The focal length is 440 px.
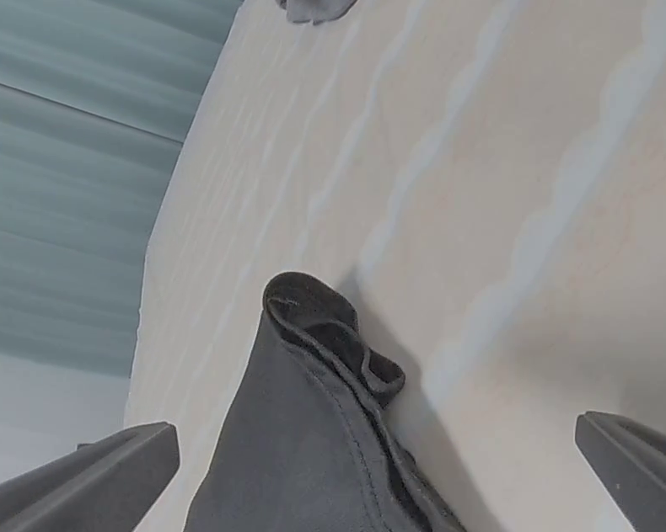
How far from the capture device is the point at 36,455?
7.133ft

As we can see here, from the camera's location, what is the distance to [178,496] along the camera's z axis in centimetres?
44.8

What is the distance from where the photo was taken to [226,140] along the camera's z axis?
64.3 cm

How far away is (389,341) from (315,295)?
3.9cm

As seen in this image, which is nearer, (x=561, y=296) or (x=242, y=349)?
(x=561, y=296)

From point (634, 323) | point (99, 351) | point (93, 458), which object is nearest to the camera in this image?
point (93, 458)

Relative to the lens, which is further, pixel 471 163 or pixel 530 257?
pixel 471 163

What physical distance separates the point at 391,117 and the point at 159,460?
0.19 m

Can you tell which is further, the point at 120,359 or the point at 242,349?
the point at 120,359

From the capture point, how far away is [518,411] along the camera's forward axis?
122mm

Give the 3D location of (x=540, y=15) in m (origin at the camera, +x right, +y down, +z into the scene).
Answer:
(0.078, -0.093, 0.136)

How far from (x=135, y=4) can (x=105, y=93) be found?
1.155 ft

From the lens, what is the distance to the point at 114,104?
1478 mm

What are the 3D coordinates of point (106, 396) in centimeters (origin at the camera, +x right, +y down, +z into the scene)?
(-132.0, 78.4, 239.8)

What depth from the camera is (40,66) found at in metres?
1.30

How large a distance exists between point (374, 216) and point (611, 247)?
0.12 m

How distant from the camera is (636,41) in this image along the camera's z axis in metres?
0.10

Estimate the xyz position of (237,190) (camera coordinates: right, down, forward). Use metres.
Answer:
(-0.108, -0.083, 0.484)

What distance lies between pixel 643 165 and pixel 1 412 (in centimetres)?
280.3

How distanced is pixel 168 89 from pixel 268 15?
1.04m

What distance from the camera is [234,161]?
1.782 feet

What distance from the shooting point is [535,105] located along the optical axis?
0.14 m

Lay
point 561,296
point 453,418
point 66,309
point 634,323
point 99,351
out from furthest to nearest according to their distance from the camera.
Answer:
1. point 99,351
2. point 66,309
3. point 453,418
4. point 561,296
5. point 634,323
